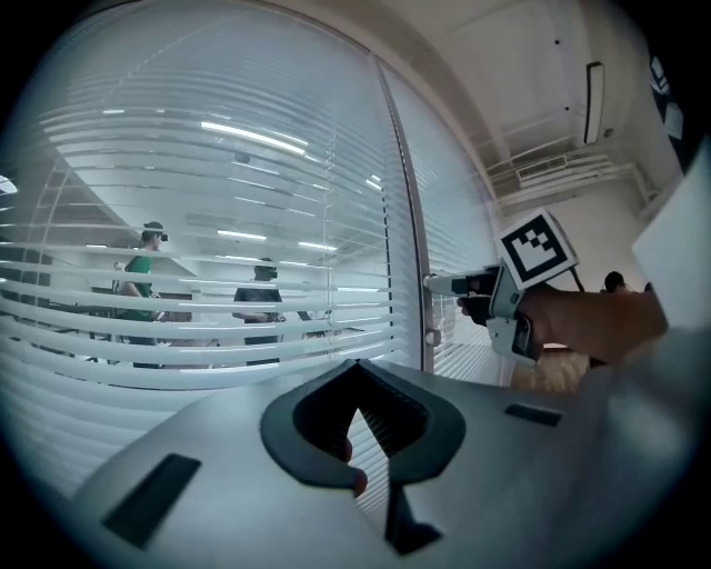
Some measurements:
Q: Please give distance of point (292,332) from point (264,372). Give it in inches.
A: Approximately 2.0 inches
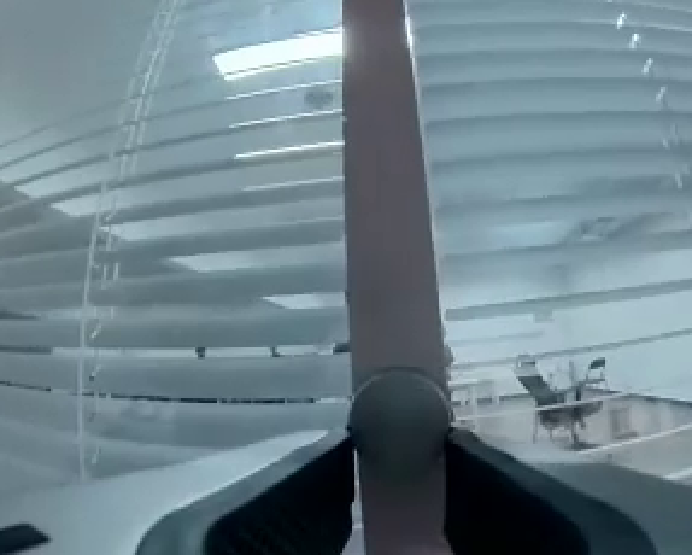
Q: Please give distance of point (309,474) from point (102,148). Give it in inches.
A: Approximately 9.1 inches
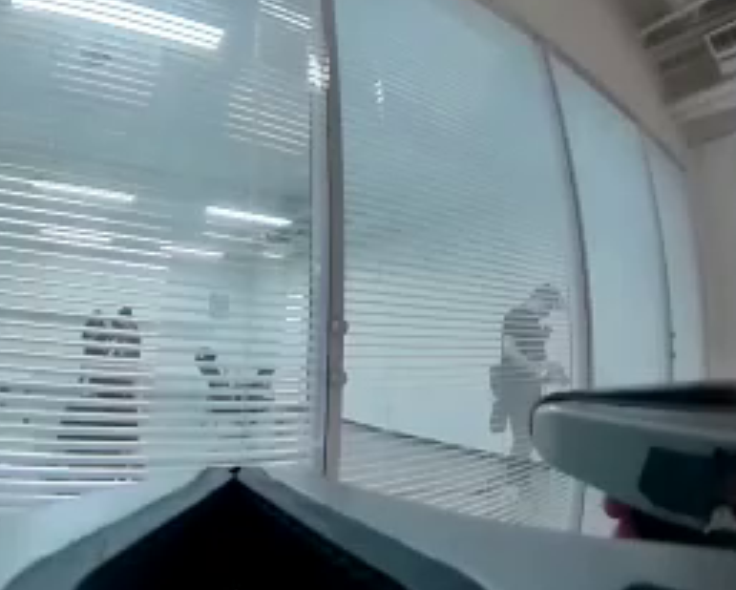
Q: Please give distance of point (213,242) from point (408,18). Give it in inches.
A: Approximately 27.7 inches
